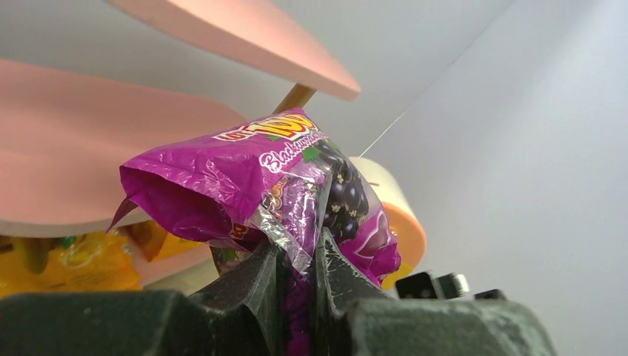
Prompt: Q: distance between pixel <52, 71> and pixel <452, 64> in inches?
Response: roughly 32.3 inches

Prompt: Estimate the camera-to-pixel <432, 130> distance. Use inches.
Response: roughly 32.3 inches

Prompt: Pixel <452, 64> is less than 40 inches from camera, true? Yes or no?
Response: yes

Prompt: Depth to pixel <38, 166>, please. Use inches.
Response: roughly 8.9 inches

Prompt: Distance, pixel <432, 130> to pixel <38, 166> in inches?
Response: roughly 30.8 inches

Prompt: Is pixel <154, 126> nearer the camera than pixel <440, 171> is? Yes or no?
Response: yes

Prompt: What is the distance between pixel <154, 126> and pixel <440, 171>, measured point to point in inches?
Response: roughly 25.6 inches

